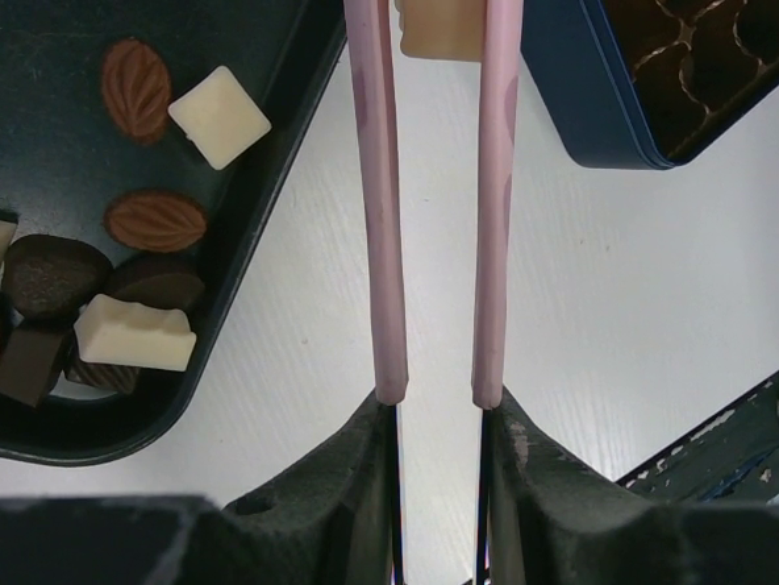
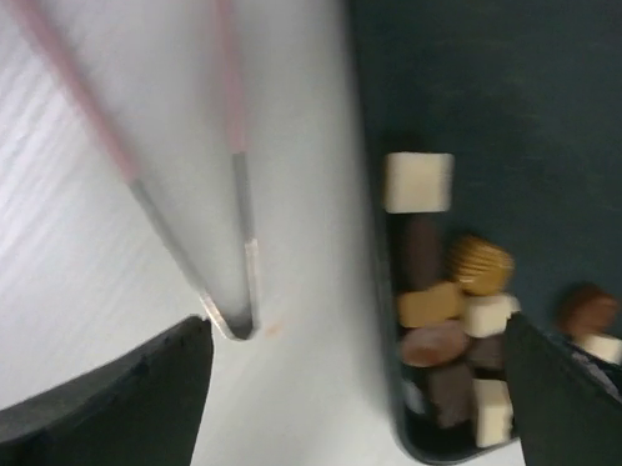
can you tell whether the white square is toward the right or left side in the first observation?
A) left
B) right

A

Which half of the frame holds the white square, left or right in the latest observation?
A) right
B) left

A

